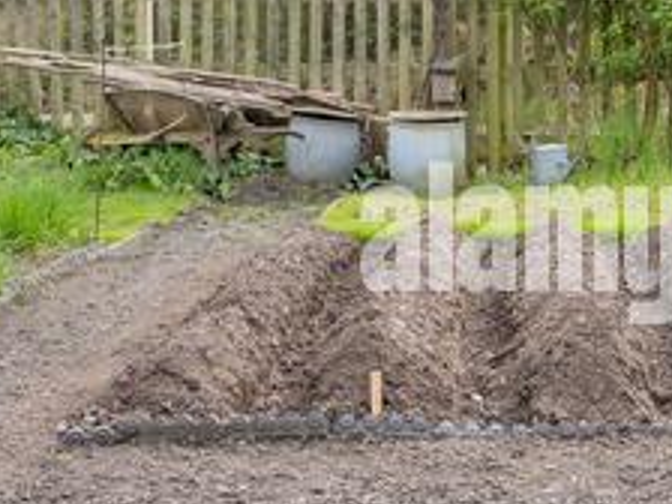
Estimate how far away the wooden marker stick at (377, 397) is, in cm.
645.1
